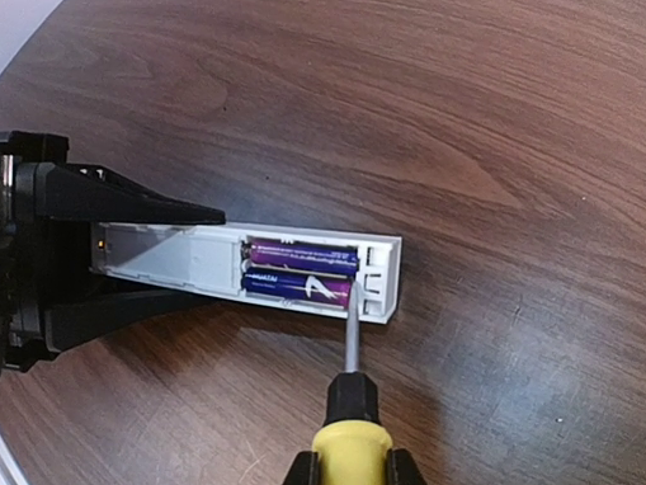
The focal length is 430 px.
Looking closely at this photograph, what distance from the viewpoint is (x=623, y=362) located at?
0.443 ft

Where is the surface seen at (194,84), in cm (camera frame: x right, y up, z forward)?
(-8.7, 10.5, 26.8)

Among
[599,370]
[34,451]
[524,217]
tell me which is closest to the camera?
[599,370]

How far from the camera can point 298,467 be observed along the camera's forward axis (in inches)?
3.09

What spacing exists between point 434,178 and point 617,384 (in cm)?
11.9

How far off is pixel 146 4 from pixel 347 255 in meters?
0.35

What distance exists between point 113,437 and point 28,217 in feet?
0.39

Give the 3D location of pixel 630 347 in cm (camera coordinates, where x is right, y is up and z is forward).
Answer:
(12.0, -4.2, 13.6)

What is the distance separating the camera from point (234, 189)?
0.22 meters

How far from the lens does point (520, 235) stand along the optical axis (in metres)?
0.17

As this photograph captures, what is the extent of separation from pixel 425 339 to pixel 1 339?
0.485 feet

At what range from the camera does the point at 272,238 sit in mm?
161

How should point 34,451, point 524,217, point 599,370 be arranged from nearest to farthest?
point 599,370
point 524,217
point 34,451

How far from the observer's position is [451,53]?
0.21 m

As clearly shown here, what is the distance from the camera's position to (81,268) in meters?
0.19

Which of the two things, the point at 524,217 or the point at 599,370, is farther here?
the point at 524,217

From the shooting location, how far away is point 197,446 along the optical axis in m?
0.17

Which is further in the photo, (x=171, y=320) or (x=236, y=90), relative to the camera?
(x=236, y=90)

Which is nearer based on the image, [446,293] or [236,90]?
[446,293]

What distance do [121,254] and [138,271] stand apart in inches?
0.51

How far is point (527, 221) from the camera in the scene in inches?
6.64

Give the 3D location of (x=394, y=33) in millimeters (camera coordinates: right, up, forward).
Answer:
(41, 124, 233)

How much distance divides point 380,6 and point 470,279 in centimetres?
18.5
